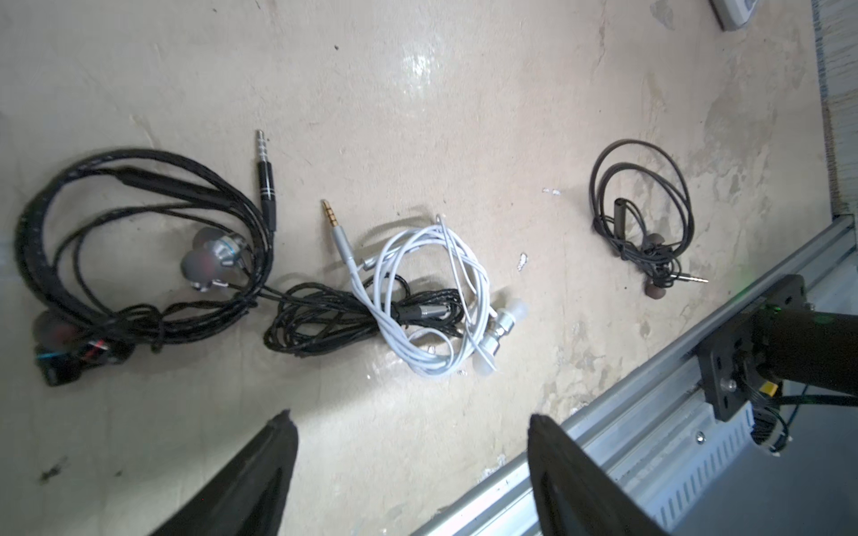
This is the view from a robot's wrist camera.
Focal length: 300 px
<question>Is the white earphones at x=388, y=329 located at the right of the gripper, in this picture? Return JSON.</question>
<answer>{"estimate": false}</answer>
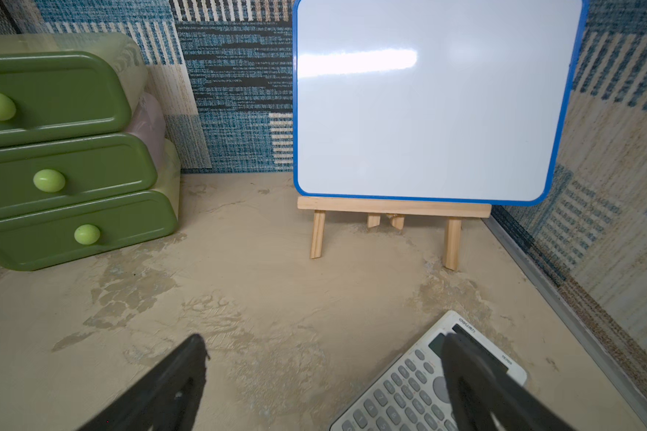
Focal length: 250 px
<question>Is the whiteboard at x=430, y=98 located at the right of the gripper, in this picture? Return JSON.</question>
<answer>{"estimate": true}</answer>
